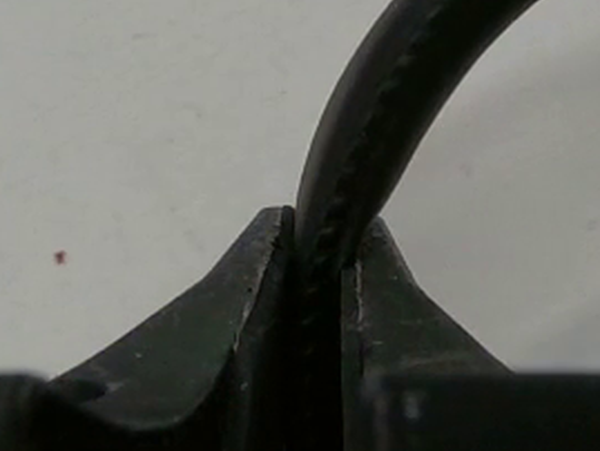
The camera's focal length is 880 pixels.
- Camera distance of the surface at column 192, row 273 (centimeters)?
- 38.0 cm.
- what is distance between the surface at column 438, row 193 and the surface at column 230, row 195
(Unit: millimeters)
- 92 mm.
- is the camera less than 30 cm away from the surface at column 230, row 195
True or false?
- False.
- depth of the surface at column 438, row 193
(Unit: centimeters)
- 34.7 cm.
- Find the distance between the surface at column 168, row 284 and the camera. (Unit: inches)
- 15.1 in.
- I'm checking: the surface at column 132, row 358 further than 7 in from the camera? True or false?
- False.
